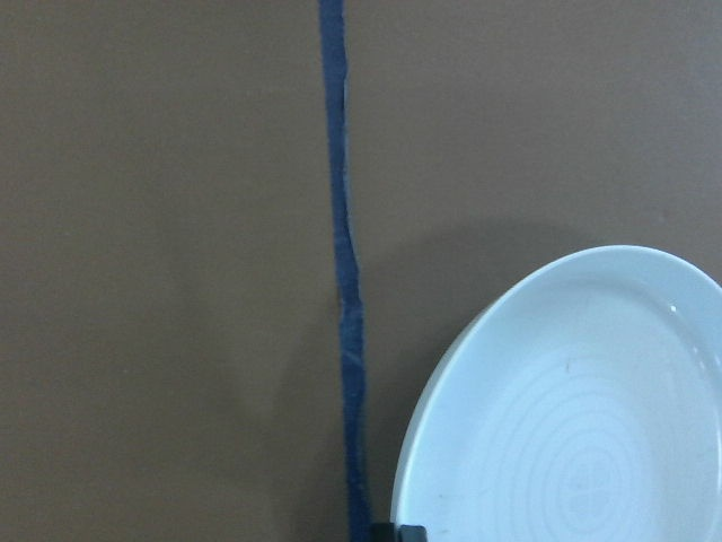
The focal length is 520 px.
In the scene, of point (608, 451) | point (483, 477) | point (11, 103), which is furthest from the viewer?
point (608, 451)

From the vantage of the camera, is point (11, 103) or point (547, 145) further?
point (547, 145)

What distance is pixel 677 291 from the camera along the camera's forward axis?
21.8 centimetres

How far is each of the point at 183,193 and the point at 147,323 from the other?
47 millimetres

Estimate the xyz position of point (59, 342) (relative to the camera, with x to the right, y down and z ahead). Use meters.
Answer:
(-0.101, 0.023, 0.175)

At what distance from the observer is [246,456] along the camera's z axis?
188mm

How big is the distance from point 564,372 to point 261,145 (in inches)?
5.83

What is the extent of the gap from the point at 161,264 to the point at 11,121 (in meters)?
0.067

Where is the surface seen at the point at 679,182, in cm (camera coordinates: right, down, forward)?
(14.0, -4.0, 23.0)

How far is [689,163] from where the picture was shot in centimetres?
23.1

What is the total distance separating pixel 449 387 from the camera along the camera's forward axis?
0.193 meters

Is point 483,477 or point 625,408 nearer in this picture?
point 483,477

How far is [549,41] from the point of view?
0.709 feet

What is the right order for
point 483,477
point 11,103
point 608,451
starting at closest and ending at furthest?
point 11,103
point 483,477
point 608,451

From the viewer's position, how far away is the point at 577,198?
219mm

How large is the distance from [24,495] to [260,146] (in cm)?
14.2

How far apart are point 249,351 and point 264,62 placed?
0.105 m

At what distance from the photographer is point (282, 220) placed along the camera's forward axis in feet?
0.628

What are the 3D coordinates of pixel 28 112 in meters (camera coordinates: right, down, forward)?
(-0.111, -0.054, 0.173)

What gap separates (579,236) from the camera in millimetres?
219

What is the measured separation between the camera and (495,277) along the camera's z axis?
0.690 ft

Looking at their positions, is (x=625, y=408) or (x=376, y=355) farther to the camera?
(x=625, y=408)

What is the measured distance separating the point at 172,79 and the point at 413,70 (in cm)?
8.9
